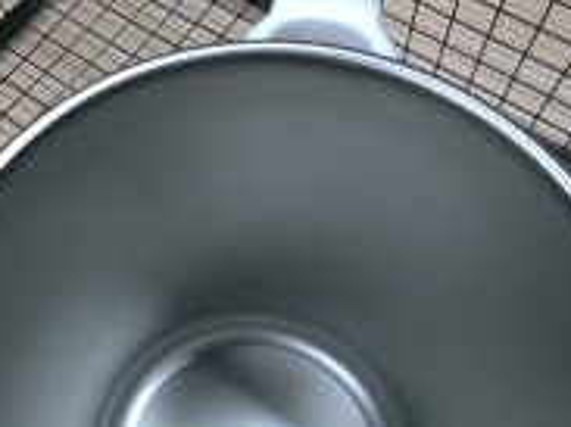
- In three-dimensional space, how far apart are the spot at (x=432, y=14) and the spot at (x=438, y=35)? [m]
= 0.010
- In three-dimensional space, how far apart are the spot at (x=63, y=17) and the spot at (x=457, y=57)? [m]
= 0.160
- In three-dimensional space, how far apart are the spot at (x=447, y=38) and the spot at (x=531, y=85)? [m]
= 0.035
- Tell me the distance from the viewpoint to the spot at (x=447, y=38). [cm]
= 26.8
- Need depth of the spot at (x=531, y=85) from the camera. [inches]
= 10.2
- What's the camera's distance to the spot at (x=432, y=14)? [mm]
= 273
